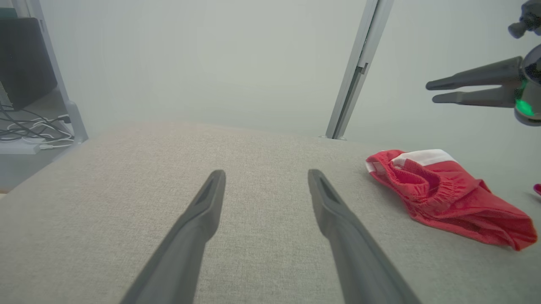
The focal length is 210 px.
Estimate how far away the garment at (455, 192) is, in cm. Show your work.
Actual size: about 7.7 cm
Edge pixels: (431, 226), (470, 174)
Size in the image = sqrt((470 - 431)^2 + (226 - 174)^2) = 65 px
Depth = focal length * actual size / size in the image = 210 * 7.7 / 65 = 24.9 cm
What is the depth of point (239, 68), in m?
0.68
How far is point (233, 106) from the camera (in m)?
0.74
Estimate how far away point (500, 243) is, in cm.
23.8
